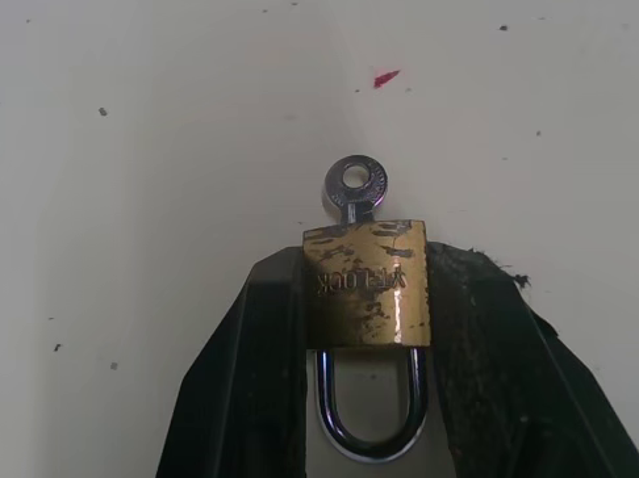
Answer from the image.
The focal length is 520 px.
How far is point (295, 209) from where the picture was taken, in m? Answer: 0.120 metres from the camera.
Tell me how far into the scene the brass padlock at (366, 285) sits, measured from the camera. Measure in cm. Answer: Close to 9.0 centimetres.
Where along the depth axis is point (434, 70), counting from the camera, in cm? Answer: It's about 12.9 centimetres away.
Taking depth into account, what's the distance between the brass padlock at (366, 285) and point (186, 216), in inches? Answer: Around 2.1 inches, point to point.
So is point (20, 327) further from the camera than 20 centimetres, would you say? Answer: Nope
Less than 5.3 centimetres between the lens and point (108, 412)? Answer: Nope
